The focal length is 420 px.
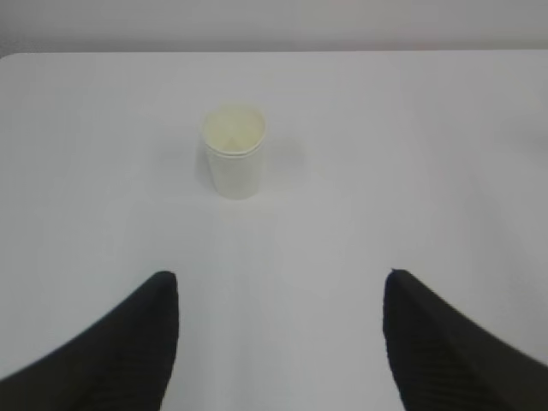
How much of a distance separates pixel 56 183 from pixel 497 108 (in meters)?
0.579

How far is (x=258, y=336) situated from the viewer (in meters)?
0.384

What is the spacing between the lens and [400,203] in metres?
0.485

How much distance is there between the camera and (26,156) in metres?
0.507

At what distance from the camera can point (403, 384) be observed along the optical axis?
0.331ft

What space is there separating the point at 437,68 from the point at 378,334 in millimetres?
439

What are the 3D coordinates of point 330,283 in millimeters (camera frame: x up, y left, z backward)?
(-92, -56, -419)

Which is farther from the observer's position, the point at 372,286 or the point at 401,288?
the point at 372,286

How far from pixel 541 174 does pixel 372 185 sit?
8.31 inches

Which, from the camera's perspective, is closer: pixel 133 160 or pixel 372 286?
pixel 372 286

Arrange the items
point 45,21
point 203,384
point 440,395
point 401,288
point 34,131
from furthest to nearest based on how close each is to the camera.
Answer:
point 45,21 → point 34,131 → point 203,384 → point 401,288 → point 440,395

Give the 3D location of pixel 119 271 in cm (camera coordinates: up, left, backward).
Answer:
(-7.9, 15.3, -41.8)

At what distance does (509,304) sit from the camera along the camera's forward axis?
411 millimetres

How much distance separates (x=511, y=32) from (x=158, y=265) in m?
0.665

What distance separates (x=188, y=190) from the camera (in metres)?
0.486

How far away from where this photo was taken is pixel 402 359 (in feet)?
0.335

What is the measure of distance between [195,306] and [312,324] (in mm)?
111

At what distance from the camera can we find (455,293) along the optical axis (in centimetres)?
41.7

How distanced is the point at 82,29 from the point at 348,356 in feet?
1.958

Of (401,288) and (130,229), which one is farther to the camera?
(130,229)

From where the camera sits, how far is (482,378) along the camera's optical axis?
0.229ft

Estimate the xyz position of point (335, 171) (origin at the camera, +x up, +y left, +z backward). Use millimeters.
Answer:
(24, -74, -512)

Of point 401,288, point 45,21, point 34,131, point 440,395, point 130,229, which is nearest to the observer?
point 440,395
